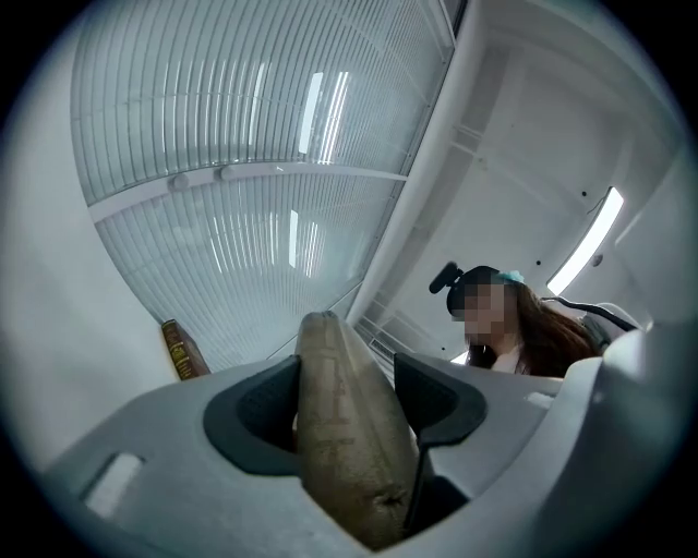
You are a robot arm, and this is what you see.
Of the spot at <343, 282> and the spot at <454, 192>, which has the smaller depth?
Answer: The spot at <343, 282> is closer to the camera.
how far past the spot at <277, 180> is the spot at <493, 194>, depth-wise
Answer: Around 3.4 feet deeper.
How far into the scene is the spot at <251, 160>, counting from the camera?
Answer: I'd say 1.1 feet.
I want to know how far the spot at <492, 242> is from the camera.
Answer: It's 5.6 feet away.
